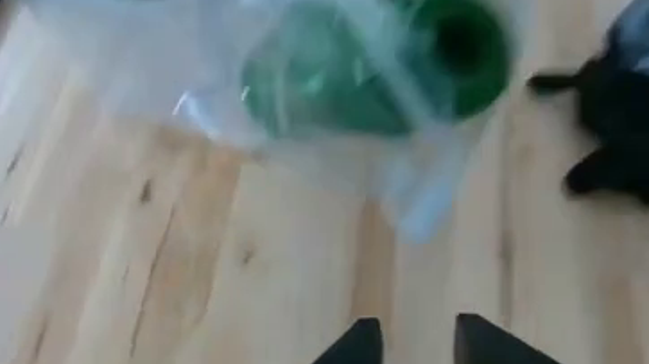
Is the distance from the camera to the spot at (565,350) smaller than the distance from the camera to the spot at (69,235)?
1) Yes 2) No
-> 1
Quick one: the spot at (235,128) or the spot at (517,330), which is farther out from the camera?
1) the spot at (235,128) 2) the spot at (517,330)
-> 1
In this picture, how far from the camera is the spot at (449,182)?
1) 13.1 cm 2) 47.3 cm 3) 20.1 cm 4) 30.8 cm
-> 2
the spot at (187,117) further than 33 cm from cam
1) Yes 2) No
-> 1
